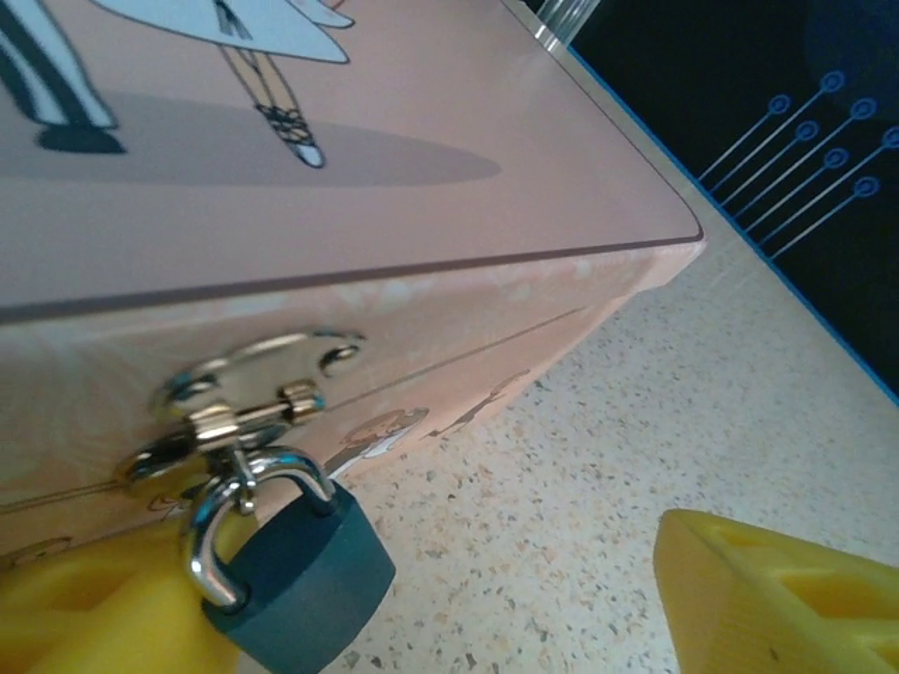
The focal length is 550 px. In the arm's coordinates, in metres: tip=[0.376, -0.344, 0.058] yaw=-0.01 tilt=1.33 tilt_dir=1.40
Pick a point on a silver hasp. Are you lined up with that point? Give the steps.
Silver hasp: pixel (260, 386)
Spot straight below the gripper: (350, 614)
Gap right in the image ≈ -0.041 m
Gap up in the image ≈ -0.003 m
Image right, in the arm's axes = (cos(yaw), sin(yaw)) = (cos(-0.01), sin(-0.01)) = (1.000, -0.010)
Image up, in the arm's axes = (-sin(yaw), cos(yaw)) = (0.010, 1.000)
Move = gap right × image right + gap up × image up = -0.041 × (1.000, -0.010) + (-0.003) × (0.010, 1.000) = (-0.041, -0.003) m
Goal = tip + move = (0.376, -0.344) + (-0.041, -0.003) = (0.335, -0.347) m
Length of the move = √((-0.041)² + (-0.003)²) = 0.041 m
Lined up (within 0.02 m)? 0.041 ≥ 0.02, so no
